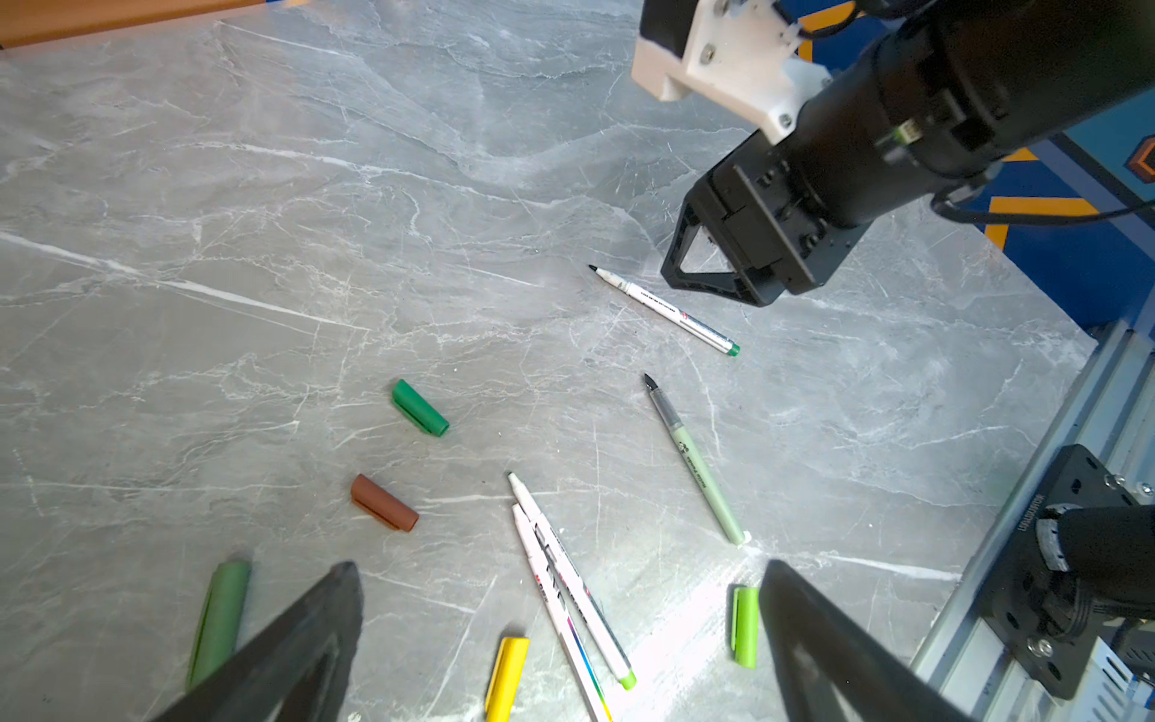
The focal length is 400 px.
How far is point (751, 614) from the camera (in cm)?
25.1
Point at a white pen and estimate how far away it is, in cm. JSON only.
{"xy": [587, 607], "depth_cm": 23.5}
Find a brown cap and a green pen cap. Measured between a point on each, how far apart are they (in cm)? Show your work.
Brown cap: at (375, 500), depth: about 23.3 cm
Green pen cap: at (415, 407), depth: about 25.7 cm
Offset across the image: about 4.9 cm
Depth offset = 25.7 - 23.3 = 2.4 cm
Distance = sqrt(offset across the image^2 + depth offset^2) = sqrt(4.9^2 + 2.4^2) = 5.5 cm
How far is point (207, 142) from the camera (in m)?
0.310
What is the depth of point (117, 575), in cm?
20.8
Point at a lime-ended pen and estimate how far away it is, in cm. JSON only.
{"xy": [680, 434], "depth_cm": 28.6}
